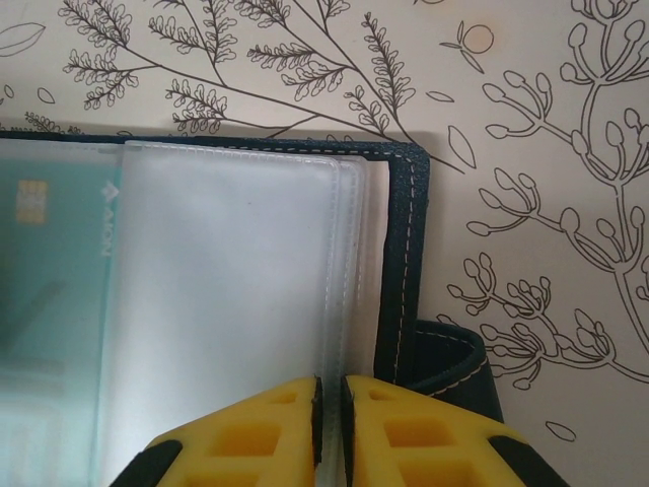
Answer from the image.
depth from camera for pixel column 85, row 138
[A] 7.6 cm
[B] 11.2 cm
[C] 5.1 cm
B
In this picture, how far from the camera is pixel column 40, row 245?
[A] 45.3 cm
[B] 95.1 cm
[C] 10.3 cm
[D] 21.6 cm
C
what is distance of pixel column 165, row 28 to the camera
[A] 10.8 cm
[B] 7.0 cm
A
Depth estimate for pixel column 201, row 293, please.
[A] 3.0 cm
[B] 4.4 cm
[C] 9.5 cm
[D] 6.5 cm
C
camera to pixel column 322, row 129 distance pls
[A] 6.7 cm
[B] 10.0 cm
B
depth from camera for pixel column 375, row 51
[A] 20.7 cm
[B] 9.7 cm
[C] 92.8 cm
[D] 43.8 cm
B
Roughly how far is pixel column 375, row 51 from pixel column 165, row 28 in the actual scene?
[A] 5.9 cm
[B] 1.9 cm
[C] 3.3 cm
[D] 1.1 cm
A
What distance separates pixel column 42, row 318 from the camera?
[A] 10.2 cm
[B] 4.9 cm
A
